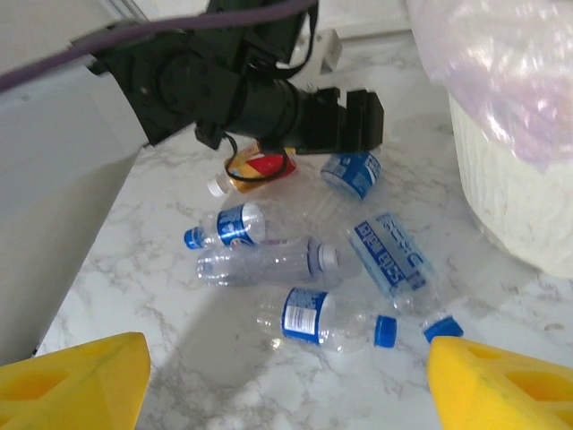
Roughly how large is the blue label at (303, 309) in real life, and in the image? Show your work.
Real size ~ 5.2 cm
Edge pixels: (299, 339), (307, 289)
Size in pixels = sqrt((307 - 299)**2 + (339 - 289)**2) = 51 px
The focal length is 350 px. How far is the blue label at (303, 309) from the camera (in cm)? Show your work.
Distance = focal length * real size / size in pixels = 350 * 5.2 / 51 = 35.7 cm
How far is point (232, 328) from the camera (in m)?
0.453
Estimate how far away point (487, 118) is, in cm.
18.5
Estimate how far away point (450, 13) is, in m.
0.146
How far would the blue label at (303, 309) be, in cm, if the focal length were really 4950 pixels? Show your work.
Distance = focal length * real size / size in pixels = 4950 * 5.2 / 51 = 504.7 cm
